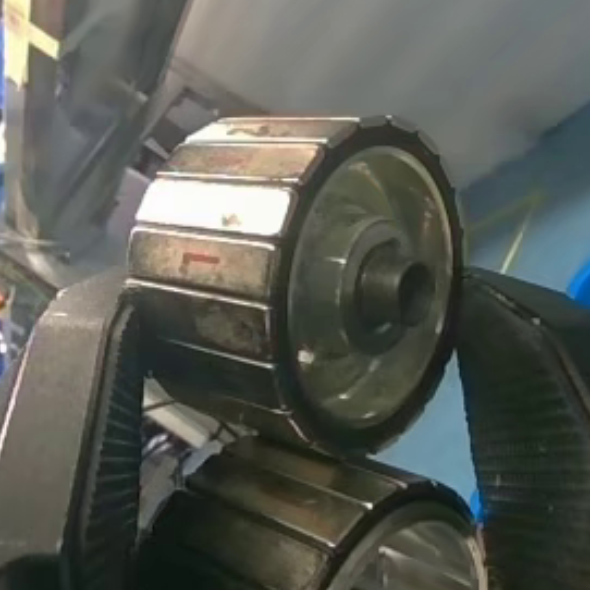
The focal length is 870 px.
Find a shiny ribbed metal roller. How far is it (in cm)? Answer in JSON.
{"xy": [292, 271], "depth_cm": 8.4}
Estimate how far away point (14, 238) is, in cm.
101.9
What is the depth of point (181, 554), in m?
0.09
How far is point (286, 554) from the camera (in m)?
0.08
